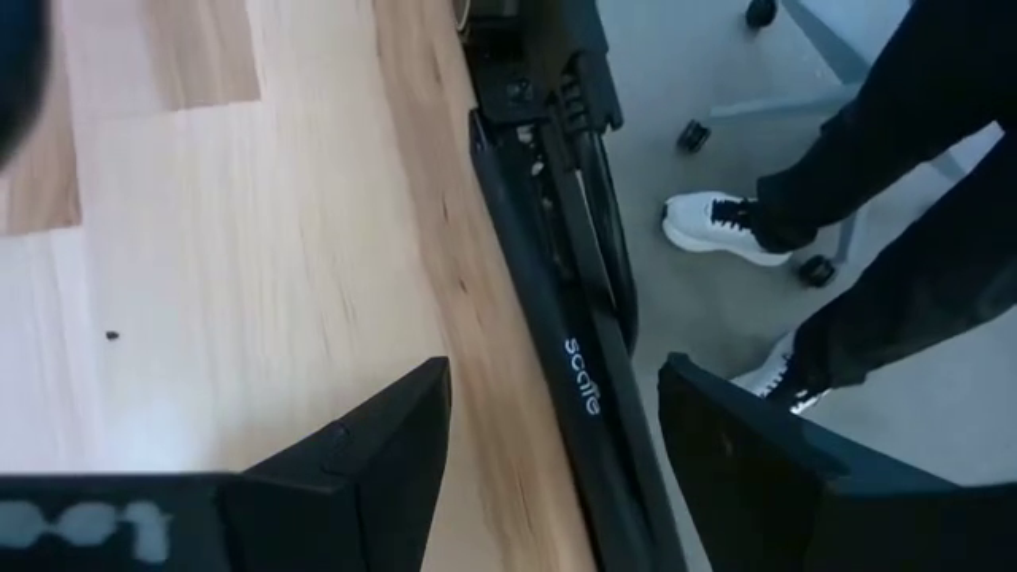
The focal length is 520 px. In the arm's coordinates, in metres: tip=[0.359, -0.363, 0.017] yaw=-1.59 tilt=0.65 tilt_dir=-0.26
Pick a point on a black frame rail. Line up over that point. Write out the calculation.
Black frame rail: pixel (574, 374)
Where the gripper would land: (543, 386)
Error right in the picture ≈ 0.006 m
Error up in the picture ≈ 0.003 m
Picture right, in the arm's axes = (cos(yaw), sin(yaw)) = (cos(-1.59), sin(-1.59)) = (-0.019, -1.000)
Picture up, in the arm's axes = (-sin(yaw), cos(yaw)) = (1.000, -0.019)
Move = error right · picture right + error up · picture up = 0.006 · (-0.019, -1.000) + 0.003 · (1.000, -0.019) = (0.003, -0.006) m
Goal = tip + move = (0.359, -0.363) + (0.003, -0.006) = (0.362, -0.369) m
Length of the move = √(0.003² + (-0.006)²) = 0.007 m
Lined up to begin with (within 0.02 m)? 0.007 < 0.02, so yes
